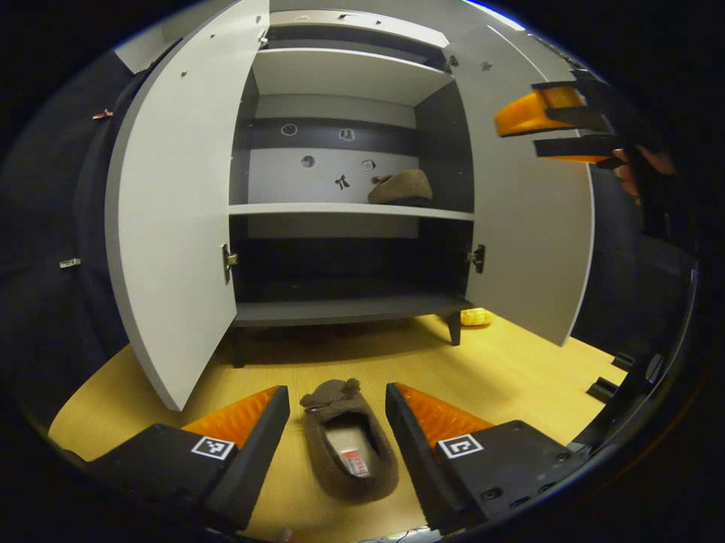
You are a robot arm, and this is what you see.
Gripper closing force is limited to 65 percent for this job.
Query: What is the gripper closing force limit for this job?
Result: The gripper closing force limit is 65 percent.
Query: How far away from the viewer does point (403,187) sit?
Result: Somewhere near 43.8cm.
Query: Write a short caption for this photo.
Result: A gripper reaches around a brown slipper in front of an open cabinet.
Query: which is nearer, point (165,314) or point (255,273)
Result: Looks like point (165,314).
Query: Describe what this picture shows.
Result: A fisheye view shows a gripper with orange pads around a brown slipper, facing an open cabinet with a similar brown item on its shelf, while another orange-padded gripper is visible at the right.
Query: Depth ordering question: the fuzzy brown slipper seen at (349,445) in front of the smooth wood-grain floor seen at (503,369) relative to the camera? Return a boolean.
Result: True
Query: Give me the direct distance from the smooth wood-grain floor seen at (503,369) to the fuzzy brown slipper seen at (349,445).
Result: About 36.1cm apart.
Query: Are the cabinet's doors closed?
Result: No, the cabinet's doors are standing open.
